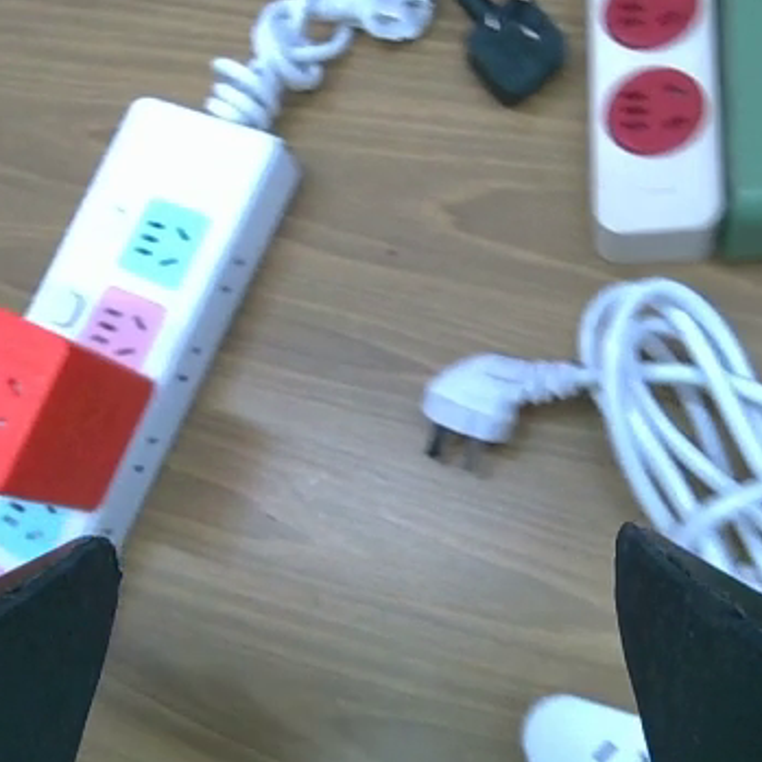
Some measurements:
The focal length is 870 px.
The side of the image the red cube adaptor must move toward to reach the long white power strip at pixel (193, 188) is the right.
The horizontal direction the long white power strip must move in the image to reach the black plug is right.
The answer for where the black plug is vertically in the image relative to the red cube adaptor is up.
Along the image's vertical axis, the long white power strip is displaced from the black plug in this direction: down.
